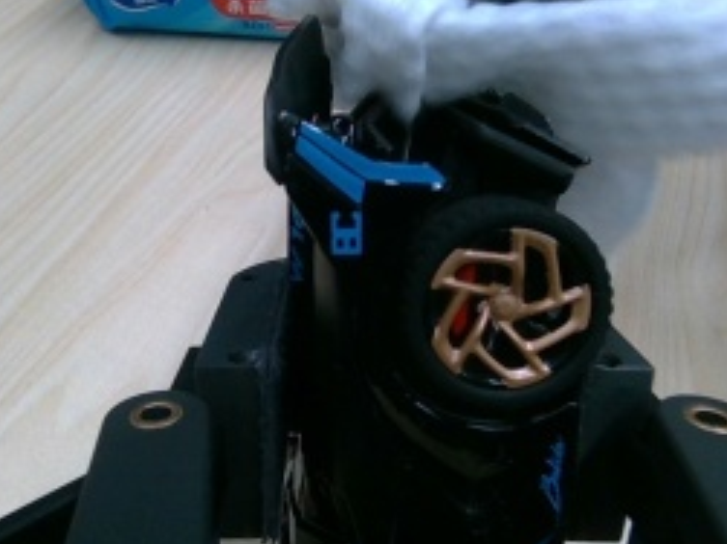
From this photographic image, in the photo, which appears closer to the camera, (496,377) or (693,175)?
(496,377)

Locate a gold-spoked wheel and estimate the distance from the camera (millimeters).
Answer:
[505,308], 66 millimeters

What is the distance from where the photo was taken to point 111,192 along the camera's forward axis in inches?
9.41

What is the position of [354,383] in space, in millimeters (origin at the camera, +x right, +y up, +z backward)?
(-1, -13, -75)

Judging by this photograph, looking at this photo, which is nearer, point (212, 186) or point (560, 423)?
point (560, 423)

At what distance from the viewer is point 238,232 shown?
0.230 meters

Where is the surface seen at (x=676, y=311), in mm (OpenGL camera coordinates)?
(107, -13, -219)

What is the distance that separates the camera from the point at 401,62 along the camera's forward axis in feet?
0.237

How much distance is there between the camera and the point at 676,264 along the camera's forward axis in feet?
0.758

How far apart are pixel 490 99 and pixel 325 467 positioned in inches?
1.99

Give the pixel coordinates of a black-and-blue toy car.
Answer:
(360, 227)

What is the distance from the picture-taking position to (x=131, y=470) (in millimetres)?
60

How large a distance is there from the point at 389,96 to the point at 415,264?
0.021 meters

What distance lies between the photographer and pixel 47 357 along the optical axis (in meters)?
0.196

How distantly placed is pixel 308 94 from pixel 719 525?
6.4 cm

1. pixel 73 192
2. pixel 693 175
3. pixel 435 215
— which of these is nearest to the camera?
pixel 435 215

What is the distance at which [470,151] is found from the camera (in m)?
0.070

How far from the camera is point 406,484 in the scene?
0.244ft

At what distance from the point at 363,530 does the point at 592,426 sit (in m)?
0.031

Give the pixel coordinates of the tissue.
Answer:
(653, 53)
